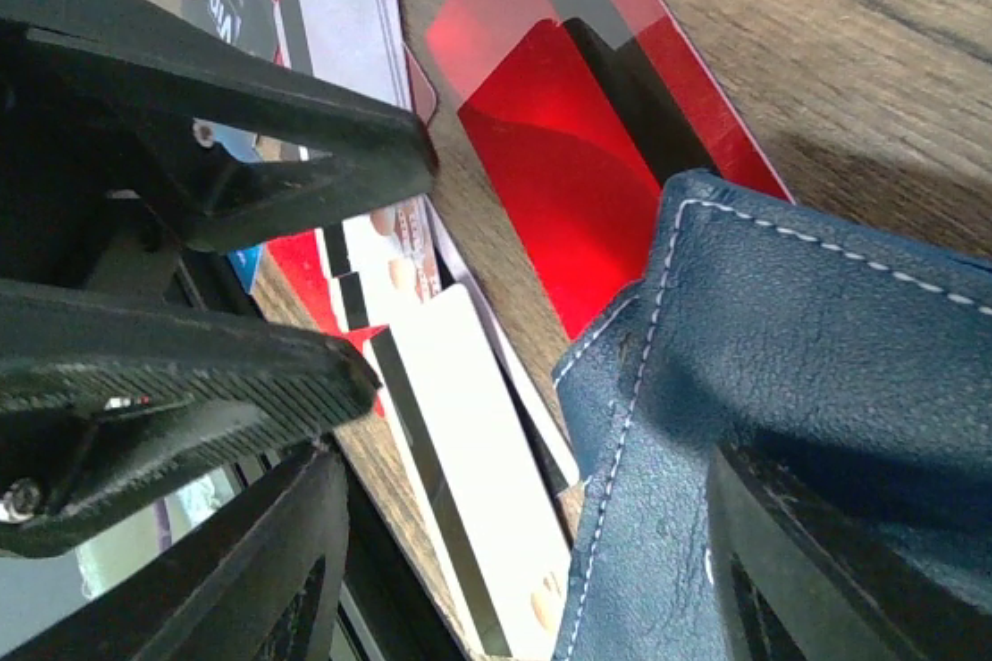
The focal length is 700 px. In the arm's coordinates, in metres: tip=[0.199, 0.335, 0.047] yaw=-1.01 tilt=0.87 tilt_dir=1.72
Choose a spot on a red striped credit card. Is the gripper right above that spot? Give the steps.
Red striped credit card: pixel (574, 149)
Where the gripper would land: (623, 446)
Offset right in the image ≈ -0.025 m
Offset up in the image ≈ 0.045 m
Image right, in the arm's axes = (cos(yaw), sin(yaw)) = (cos(-1.01), sin(-1.01)) = (0.532, -0.847)
Image up, in the arm's axes = (-sin(yaw), cos(yaw)) = (0.847, 0.532)
Move = offset right × image right + offset up × image up = -0.025 × (0.532, -0.847) + 0.045 × (0.847, 0.532) = (0.025, 0.045) m
Target = tip + move = (0.199, 0.335) + (0.025, 0.045) = (0.224, 0.380) m
Distance to move = √(0.025² + 0.045²) = 0.051 m
Lined up (within 0.02 m)? 0.051 ≥ 0.02, so no
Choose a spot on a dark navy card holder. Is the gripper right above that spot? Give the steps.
Dark navy card holder: pixel (878, 399)
Where the gripper would land: (623, 446)
Offset right in the image ≈ 0.037 m
Offset up in the image ≈ 0.017 m
Image right, in the arm's axes = (cos(yaw), sin(yaw)) = (cos(-1.01), sin(-1.01)) = (0.532, -0.847)
Image up, in the arm's axes = (-sin(yaw), cos(yaw)) = (0.847, 0.532)
Move = offset right × image right + offset up × image up = 0.037 × (0.532, -0.847) + 0.017 × (0.847, 0.532) = (0.034, -0.022) m
Target = tip + move = (0.199, 0.335) + (0.034, -0.022) = (0.233, 0.313) m
Distance to move = √(0.034² + (-0.022)²) = 0.040 m
Lined up (within 0.02 m)? 0.040 ≥ 0.02, so no
